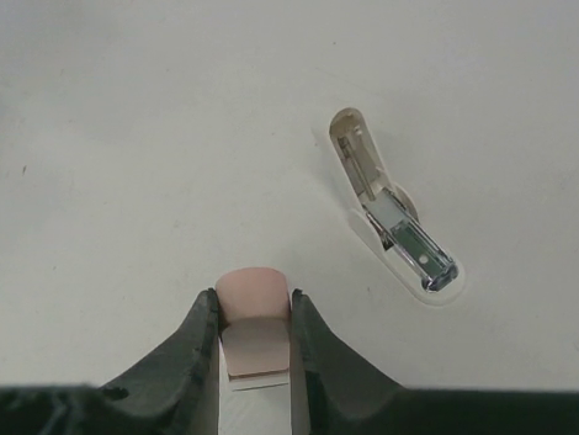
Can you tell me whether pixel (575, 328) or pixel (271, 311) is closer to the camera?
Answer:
Pixel (271, 311)
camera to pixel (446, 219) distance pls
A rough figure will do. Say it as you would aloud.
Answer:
Twenty-six centimetres
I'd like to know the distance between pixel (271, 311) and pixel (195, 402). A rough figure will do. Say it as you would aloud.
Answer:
Five centimetres
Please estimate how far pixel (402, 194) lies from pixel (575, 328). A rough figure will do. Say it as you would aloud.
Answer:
Ten centimetres
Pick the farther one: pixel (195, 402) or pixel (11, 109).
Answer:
Pixel (11, 109)
